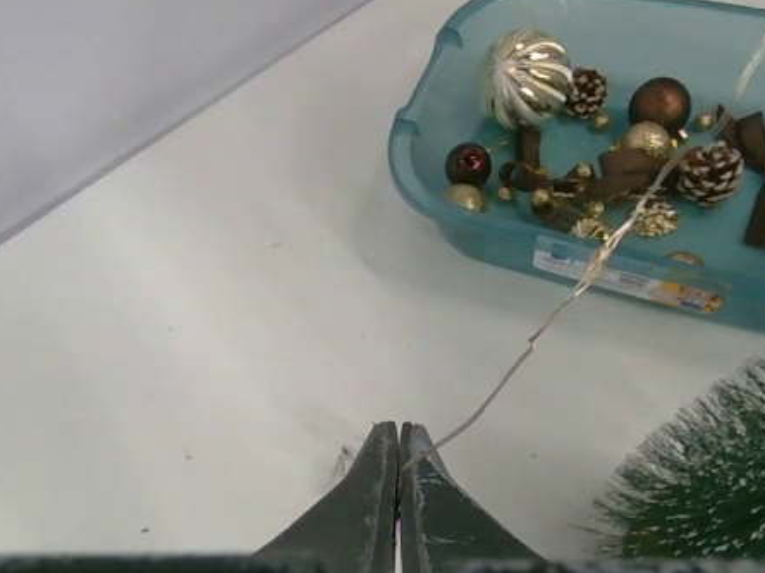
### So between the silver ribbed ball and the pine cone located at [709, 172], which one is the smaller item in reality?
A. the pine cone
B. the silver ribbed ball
A.

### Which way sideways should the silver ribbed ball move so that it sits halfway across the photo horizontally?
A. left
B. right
A.

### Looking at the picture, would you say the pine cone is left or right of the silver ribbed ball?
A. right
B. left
A.

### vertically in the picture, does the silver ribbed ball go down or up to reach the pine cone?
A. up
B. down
B.

